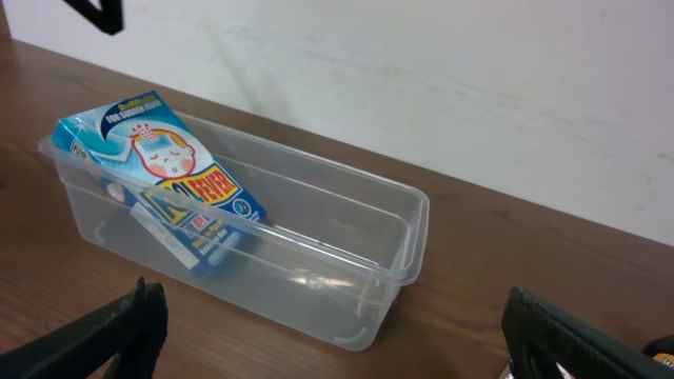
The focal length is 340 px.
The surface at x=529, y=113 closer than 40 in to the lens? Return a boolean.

True

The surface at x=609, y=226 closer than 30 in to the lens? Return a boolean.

True

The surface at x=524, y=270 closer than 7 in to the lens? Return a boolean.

False

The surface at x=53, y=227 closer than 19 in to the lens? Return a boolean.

True

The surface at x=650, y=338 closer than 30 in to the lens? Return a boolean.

True

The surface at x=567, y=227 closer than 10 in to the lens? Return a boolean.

False

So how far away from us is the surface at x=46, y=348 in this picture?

2.5 in

